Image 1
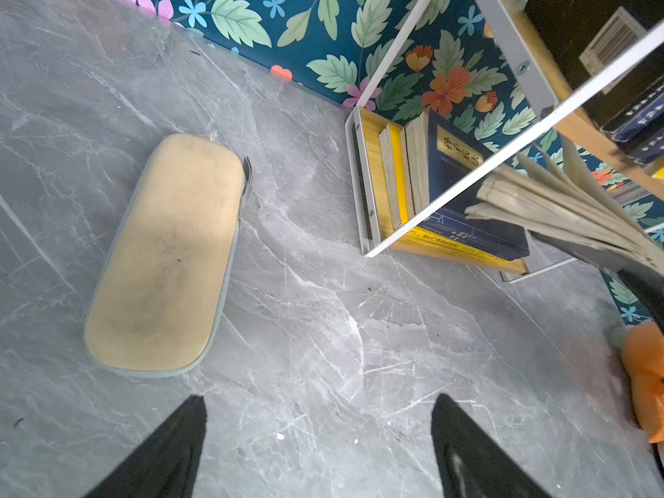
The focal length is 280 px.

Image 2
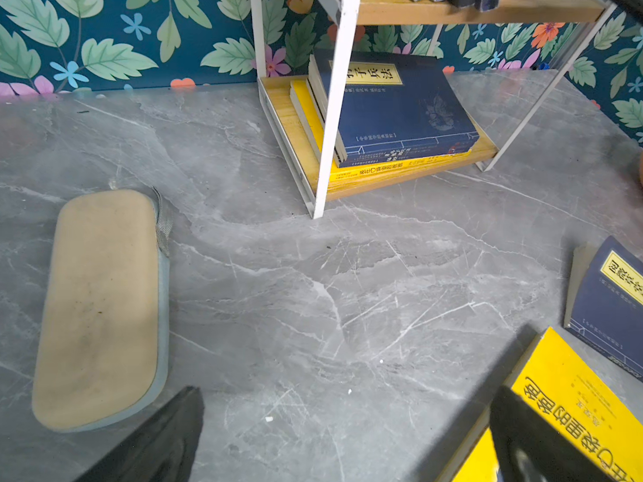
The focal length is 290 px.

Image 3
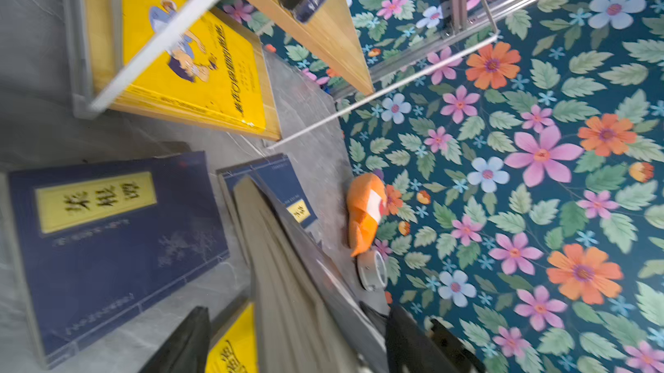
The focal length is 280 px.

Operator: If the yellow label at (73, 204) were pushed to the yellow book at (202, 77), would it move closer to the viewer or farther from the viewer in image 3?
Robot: farther
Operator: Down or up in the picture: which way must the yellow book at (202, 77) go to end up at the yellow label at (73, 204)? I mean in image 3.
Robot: down
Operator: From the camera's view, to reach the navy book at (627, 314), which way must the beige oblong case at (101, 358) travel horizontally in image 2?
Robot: right
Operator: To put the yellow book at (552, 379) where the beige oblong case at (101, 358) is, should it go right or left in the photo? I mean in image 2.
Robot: left
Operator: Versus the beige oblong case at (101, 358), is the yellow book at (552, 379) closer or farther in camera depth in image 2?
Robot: farther
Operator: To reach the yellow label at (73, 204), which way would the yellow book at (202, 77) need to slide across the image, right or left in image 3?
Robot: left
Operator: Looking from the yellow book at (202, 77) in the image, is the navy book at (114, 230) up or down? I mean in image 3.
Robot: down
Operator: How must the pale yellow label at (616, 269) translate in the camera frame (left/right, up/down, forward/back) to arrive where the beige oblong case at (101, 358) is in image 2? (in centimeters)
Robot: left by 50.3 centimeters, down by 3.8 centimeters and back by 16.9 centimeters
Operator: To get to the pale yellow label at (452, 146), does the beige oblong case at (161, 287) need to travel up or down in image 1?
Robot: up
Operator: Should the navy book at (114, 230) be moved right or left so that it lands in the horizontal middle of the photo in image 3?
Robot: right
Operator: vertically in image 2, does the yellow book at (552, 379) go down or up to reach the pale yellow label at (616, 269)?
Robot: up
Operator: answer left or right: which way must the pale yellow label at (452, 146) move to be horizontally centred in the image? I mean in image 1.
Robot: left
